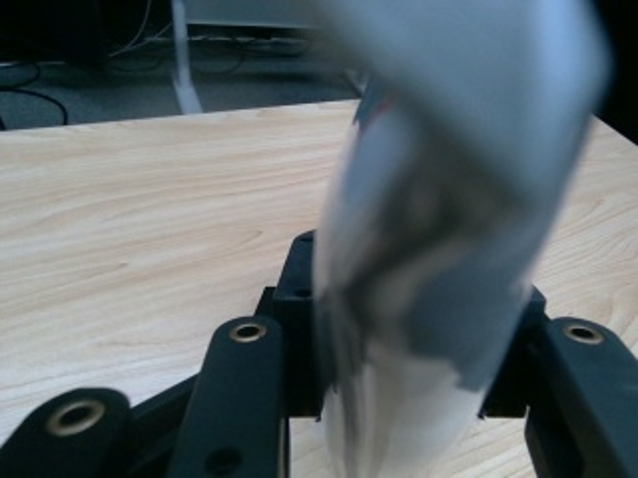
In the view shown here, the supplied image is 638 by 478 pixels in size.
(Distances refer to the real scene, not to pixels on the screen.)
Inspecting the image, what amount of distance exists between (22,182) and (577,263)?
466mm

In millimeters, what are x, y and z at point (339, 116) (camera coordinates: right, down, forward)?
(24, -138, 485)

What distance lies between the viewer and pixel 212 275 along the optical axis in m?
0.311

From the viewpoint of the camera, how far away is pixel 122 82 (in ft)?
5.443

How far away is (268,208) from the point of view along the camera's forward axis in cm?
36.7

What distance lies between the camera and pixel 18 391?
242mm

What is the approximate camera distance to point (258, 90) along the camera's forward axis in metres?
1.791

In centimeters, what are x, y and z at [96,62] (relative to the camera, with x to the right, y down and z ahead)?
(-74.5, -59.4, 149.8)

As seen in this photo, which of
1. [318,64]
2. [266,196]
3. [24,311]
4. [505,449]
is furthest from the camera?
[318,64]

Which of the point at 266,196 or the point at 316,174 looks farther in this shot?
the point at 316,174

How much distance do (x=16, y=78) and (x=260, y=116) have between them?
1.558 m

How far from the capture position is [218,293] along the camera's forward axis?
302 millimetres

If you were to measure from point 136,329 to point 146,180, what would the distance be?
0.472ft

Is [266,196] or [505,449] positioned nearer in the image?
[505,449]

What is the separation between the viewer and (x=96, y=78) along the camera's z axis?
1647mm

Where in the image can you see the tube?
[443, 239]

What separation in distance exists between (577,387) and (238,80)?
192.4 centimetres

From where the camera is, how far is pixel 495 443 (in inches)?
10.04
